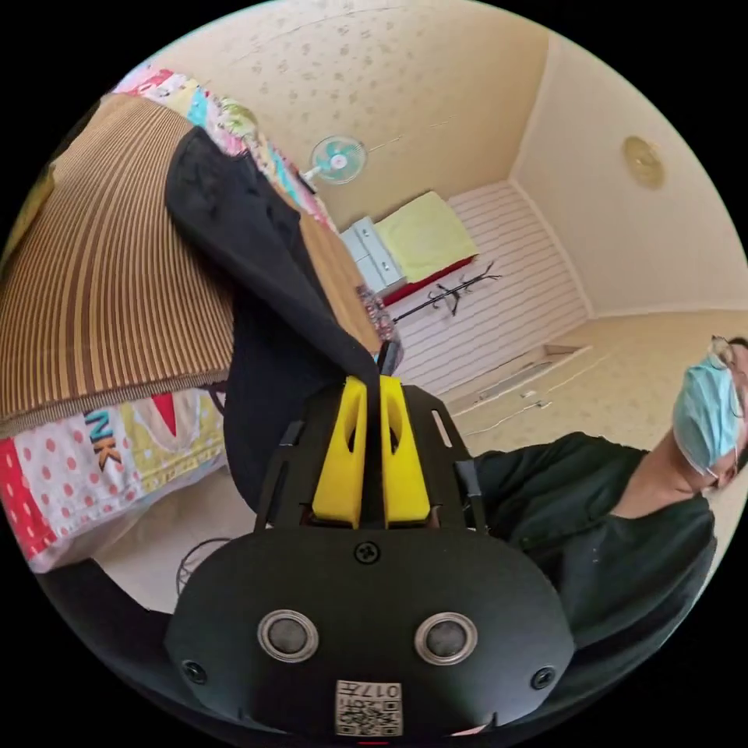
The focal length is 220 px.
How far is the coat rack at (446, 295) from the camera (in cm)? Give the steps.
Physical size ≈ 49.5 cm
Endpoints: (436, 283), (457, 309)
Apparent size = √((457 − 436)² + (309 − 283)²) = 33 px
Depth = focal length × physical size / apparent size = 220 × 49.5 / 33 = 330.0 cm
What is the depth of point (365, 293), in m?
1.424
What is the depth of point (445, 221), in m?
2.564
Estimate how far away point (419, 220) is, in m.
2.636
